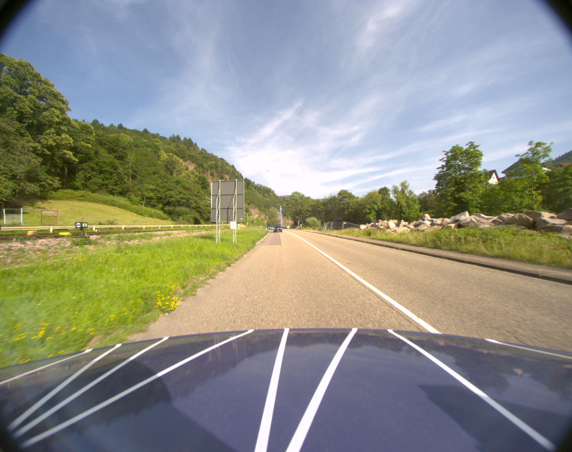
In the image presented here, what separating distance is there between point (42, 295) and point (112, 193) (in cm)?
7063

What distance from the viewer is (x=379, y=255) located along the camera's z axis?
34.9ft

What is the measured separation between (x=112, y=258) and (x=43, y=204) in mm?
46495

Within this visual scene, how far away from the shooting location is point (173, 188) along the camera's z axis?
5510cm

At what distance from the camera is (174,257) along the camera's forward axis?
26.1 feet

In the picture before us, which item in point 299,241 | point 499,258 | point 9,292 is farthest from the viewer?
point 299,241

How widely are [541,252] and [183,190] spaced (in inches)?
2380

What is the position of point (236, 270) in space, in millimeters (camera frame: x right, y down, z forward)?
(-1975, 1631, 7843)

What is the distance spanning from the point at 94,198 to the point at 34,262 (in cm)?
5487

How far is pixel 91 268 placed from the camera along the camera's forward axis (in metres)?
5.98

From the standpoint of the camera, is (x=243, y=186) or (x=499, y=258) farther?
(x=243, y=186)

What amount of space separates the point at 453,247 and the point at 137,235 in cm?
2030

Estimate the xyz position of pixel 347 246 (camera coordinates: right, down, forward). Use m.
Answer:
(4.43, 1.37, 14.70)

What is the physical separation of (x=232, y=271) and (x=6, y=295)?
5.06 metres

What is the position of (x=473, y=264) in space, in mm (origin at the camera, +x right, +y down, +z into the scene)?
(6566, 1290, 7058)

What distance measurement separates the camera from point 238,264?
8891mm

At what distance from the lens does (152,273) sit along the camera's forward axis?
19.7 feet

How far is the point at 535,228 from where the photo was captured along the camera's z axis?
983cm

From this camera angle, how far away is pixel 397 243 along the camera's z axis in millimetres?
13654

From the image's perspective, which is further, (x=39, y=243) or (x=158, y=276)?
(x=39, y=243)

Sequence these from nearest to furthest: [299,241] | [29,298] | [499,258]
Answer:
[29,298] → [499,258] → [299,241]

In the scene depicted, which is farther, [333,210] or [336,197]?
[333,210]

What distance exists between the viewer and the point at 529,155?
927 inches
